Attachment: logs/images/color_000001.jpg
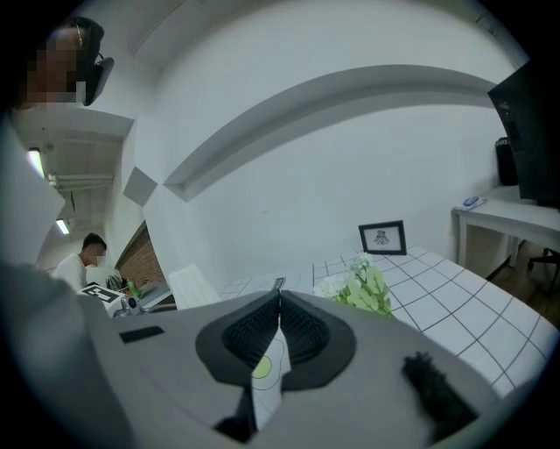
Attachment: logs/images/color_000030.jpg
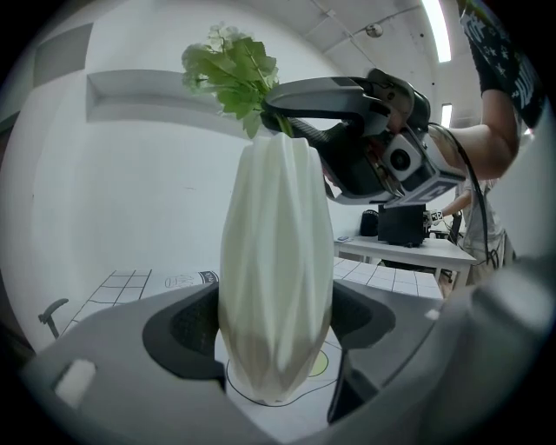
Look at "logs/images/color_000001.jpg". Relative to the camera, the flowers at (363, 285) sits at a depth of 20.3 cm.
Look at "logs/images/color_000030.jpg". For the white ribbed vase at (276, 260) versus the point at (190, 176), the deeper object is the point at (190, 176).
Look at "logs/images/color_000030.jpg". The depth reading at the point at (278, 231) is 7.2 cm.
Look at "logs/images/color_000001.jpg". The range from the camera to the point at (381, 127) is 44.1 cm.
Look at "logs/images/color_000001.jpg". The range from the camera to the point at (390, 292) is 22.7 cm.
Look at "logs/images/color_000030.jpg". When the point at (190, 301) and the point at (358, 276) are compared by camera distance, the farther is the point at (358, 276).
